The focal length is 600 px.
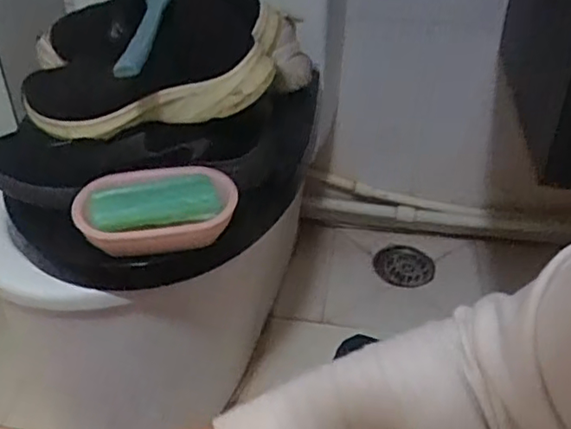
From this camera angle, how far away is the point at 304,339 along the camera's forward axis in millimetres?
1125

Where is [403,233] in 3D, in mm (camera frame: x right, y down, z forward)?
(253, 42, 1293)

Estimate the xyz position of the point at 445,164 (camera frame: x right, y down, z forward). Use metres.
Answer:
(0.438, -0.136, 1.652)

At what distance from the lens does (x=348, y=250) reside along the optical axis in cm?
129.8

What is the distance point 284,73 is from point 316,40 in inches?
11.93

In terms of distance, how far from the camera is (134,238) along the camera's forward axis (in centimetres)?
53.0

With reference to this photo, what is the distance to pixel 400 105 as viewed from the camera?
1.326 m

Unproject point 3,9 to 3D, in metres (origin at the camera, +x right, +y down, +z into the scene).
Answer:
(-0.450, -0.327, 0.967)

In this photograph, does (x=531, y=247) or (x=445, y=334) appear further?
(x=531, y=247)

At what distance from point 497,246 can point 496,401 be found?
1.044 m

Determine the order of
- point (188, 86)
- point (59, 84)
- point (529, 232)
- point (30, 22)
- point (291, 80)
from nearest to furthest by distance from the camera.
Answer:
point (188, 86), point (59, 84), point (291, 80), point (30, 22), point (529, 232)

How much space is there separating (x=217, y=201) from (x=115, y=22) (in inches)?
8.08

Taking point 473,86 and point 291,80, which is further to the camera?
point 473,86

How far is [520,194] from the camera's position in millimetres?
1192

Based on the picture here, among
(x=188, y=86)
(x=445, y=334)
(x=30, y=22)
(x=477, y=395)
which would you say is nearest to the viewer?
(x=477, y=395)

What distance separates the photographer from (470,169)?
1515 millimetres

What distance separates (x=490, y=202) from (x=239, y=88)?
2.683 feet

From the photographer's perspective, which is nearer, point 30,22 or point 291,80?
point 291,80

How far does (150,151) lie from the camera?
589 mm

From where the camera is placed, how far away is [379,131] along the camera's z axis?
1374 mm

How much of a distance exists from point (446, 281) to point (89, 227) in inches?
35.55

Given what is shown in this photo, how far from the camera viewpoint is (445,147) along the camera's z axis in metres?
1.589

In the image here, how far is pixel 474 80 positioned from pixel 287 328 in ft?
2.283
